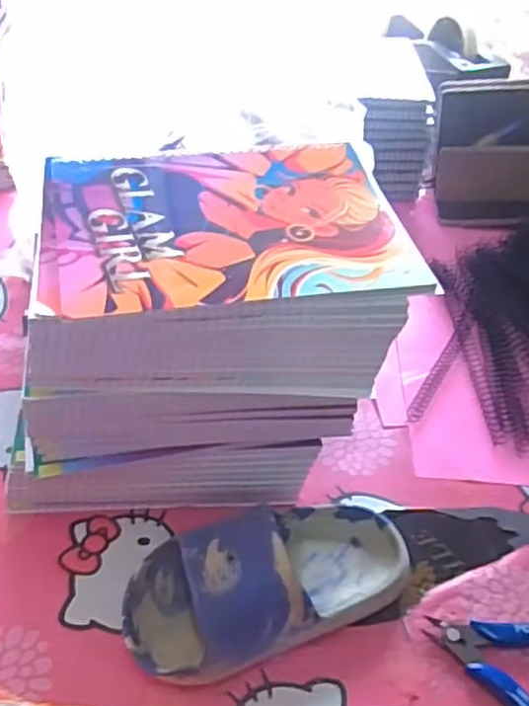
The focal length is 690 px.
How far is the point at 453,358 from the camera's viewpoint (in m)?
0.591

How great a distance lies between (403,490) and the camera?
502 mm

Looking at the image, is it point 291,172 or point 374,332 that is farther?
point 291,172

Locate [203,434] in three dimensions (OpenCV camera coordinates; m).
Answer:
(-0.038, 0.051, 0.427)

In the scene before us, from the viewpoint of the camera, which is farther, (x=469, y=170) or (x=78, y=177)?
(x=469, y=170)

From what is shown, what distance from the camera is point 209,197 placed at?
0.408 m

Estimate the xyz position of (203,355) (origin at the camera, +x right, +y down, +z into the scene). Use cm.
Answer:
(-3.4, 0.2, 37.8)

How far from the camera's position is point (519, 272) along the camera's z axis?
2.126 feet

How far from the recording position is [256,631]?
1.252 ft

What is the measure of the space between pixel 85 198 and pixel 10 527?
0.219 m

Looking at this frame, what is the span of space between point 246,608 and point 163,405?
12.3cm

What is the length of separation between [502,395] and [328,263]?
0.258 m

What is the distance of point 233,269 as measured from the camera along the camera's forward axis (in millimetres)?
367

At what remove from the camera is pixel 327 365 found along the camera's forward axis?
1.292 ft

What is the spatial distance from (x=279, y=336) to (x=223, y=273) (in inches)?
1.84

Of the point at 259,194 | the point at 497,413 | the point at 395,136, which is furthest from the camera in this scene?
the point at 395,136

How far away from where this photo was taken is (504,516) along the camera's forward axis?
49.5 centimetres

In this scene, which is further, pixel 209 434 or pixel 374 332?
pixel 209 434

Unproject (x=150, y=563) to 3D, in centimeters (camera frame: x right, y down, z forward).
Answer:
(-7.0, 12.8, 41.8)

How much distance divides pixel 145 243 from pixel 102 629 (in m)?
0.228

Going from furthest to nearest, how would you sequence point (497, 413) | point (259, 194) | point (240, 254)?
point (497, 413) > point (259, 194) > point (240, 254)

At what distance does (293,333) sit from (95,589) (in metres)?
0.204

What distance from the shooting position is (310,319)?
0.367 m
